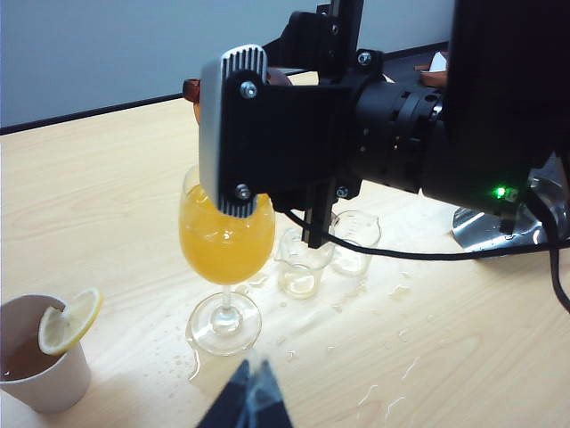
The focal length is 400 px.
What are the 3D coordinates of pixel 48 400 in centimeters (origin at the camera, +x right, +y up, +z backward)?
(-19.9, -15.2, -33.1)

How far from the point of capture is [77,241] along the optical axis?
48.8 cm

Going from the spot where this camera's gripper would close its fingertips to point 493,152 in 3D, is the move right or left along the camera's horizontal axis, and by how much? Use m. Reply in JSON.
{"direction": "right", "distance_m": 0.102}

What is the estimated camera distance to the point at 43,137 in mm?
608

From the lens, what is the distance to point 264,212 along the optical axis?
0.303 metres

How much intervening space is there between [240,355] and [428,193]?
277mm

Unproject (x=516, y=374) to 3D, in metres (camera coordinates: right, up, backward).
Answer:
(0.239, -0.171, -0.434)

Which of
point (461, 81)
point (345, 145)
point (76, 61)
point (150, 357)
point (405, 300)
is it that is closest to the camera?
point (461, 81)

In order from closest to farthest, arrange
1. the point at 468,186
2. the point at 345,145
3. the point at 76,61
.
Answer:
1. the point at 468,186
2. the point at 345,145
3. the point at 76,61

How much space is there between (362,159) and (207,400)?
11.13 inches

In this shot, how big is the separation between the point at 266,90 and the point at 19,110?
6.308 ft

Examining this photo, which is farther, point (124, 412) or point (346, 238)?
point (346, 238)

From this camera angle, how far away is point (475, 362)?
1.440ft

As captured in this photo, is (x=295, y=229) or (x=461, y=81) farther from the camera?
(x=295, y=229)

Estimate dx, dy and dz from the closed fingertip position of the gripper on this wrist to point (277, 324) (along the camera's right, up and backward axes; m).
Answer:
(-0.007, -0.081, -0.347)

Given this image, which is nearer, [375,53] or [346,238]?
[375,53]

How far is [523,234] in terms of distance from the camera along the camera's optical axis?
22.01 inches

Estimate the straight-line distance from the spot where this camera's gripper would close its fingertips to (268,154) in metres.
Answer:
0.115

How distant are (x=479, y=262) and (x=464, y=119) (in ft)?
1.319

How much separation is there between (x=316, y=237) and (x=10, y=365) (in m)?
0.284

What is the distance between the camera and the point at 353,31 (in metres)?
0.228

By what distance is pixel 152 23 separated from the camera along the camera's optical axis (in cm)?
175.3

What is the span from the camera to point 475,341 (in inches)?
17.93

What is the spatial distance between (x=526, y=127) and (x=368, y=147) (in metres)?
0.075

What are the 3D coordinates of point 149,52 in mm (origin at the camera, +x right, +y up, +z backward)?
(-645, 733, -1830)

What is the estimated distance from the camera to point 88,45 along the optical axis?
1.668 metres

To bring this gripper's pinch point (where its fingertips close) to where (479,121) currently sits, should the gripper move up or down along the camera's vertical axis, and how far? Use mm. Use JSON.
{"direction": "up", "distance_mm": 80}
